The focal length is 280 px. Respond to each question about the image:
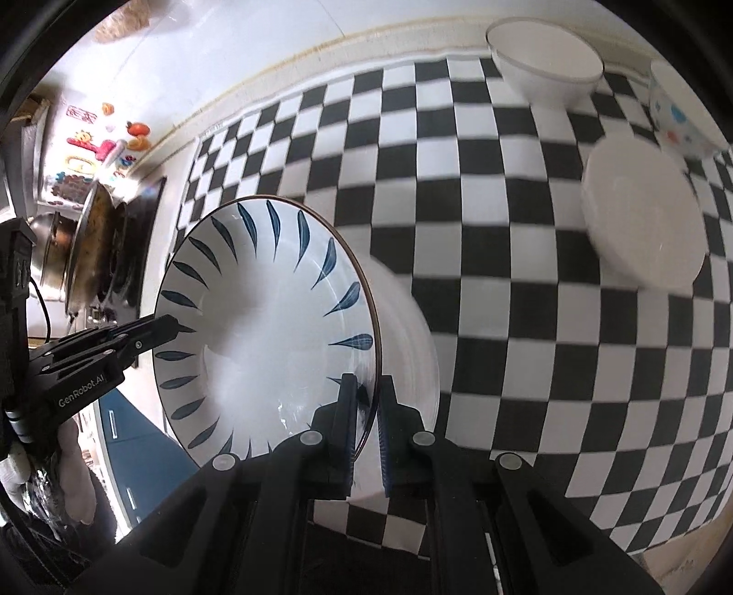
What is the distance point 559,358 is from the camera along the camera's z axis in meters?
0.17

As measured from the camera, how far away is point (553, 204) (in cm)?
18.0

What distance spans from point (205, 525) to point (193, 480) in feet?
0.05

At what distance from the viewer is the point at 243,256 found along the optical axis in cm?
16.5

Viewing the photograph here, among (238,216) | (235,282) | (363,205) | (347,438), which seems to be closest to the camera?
(347,438)

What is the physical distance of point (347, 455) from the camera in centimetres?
7.3

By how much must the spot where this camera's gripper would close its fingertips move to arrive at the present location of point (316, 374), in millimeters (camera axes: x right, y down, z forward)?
(-29, 0, 26)

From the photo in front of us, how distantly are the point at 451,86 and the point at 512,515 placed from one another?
0.34 m

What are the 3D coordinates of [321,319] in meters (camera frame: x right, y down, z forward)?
(-0.024, 0.005, 0.154)

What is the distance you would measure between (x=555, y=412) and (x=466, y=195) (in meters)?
0.19

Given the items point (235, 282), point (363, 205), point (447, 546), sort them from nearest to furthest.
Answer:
point (447, 546), point (235, 282), point (363, 205)

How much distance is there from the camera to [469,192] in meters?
0.21

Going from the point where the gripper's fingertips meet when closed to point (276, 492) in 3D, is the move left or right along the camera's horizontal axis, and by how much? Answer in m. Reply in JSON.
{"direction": "left", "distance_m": 0.022}

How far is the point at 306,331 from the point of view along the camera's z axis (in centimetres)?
15.8

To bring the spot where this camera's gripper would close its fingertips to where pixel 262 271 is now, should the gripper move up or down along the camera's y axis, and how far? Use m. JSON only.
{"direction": "up", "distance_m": 0.060}

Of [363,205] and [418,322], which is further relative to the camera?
[363,205]

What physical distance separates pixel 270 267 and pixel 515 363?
18.3 centimetres

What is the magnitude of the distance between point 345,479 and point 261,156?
1.214 ft

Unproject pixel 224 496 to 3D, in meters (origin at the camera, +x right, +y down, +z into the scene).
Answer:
(-0.033, 0.044, 0.050)

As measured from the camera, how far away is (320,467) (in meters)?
0.07

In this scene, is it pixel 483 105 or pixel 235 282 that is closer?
pixel 235 282

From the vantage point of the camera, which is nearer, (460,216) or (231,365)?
(231,365)

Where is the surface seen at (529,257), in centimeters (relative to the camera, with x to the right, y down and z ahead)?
(12.6, -4.1, 18.8)

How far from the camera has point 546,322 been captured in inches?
7.13

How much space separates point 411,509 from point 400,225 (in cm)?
25.3

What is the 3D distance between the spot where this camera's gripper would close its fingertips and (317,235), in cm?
8.0

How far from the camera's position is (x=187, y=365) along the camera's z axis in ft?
0.59
